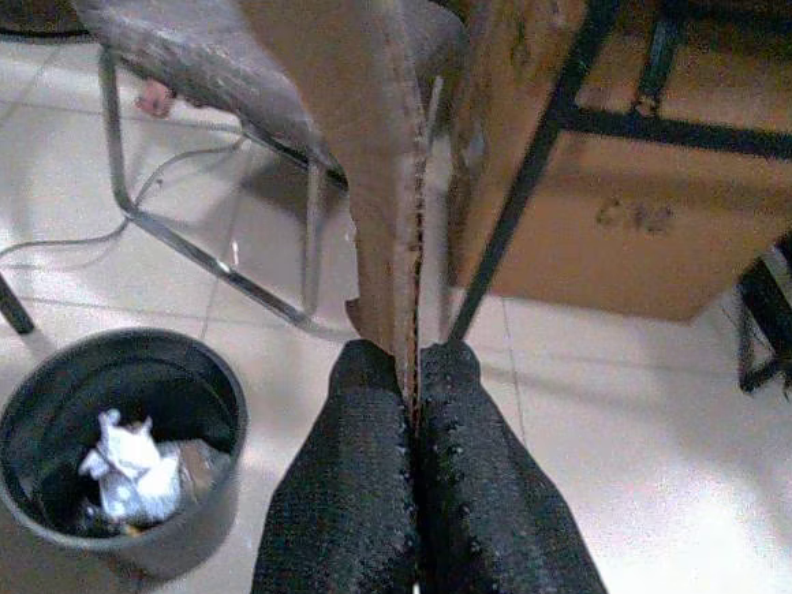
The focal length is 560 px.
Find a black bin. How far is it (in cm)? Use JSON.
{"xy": [159, 374], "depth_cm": 67.9}
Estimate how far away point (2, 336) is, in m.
0.874
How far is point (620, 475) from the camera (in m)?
0.859
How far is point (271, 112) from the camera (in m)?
0.658
